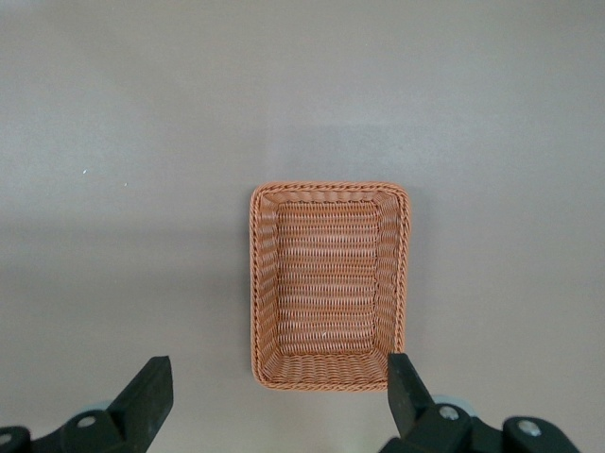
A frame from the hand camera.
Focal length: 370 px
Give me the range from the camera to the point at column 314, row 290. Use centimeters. 62.7 cm
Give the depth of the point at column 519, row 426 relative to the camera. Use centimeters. 9.6 cm
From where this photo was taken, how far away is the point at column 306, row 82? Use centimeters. 58.7 cm
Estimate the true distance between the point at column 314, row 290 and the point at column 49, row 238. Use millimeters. 468 mm
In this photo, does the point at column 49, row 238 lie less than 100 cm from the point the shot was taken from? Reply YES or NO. YES
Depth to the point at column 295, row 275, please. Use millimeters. 624 mm
